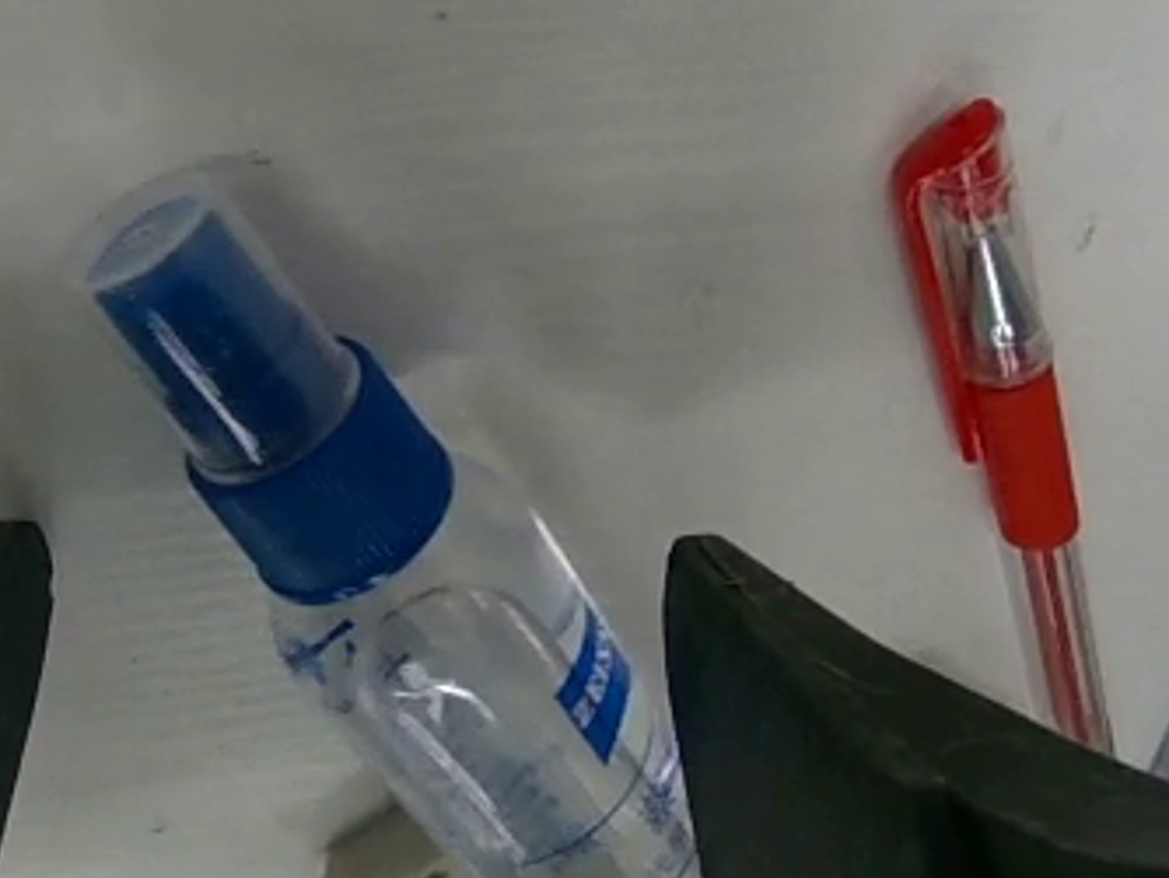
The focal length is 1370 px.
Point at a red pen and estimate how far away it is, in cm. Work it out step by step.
Pixel: (953, 211)
Endpoints: (962, 441), (1061, 420)
Span in pixels = √((1061 − 962)² + (441 − 420)²) = 101 px
Physical span ≈ 1.2 cm
Depth = focal length × physical span ÷ span in pixels = 1370 × 1.2 ÷ 101 = 16.3 cm
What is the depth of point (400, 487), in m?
0.132
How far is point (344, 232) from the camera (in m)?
0.142
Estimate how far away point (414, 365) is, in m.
0.152
